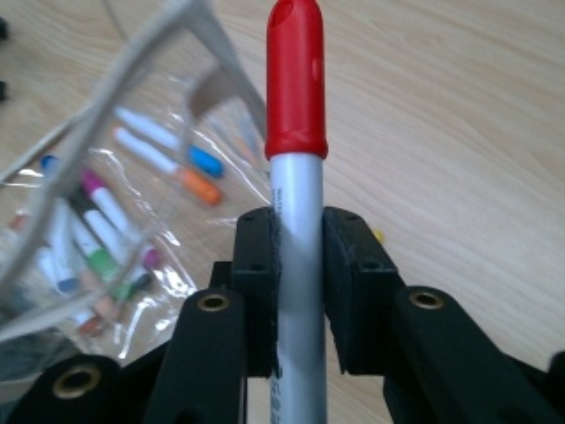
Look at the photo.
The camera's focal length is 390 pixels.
Which is nearest the camera out of the spot at <159, 75> and the marker located at <297, 166>?
=> That would be the marker located at <297, 166>.
Check: the spot at <221, 299> nearer than 0.06 meters to camera?
=> no
Give me the range from the camera to the spot at <25, 292>. (in m)
=> Roughly 0.319 meters from the viewpoint.
What's nearer the camera in this picture, the spot at <311, 80> or the spot at <94, 177>?
=> The spot at <311, 80> is closer to the camera.
what is distance of the spot at <279, 37> to the camera
(in m)
=> The depth is 0.116 meters.
need distance the marker located at <297, 166> to the spot at <279, 37>
(in m)
=> 0.041 meters or so.
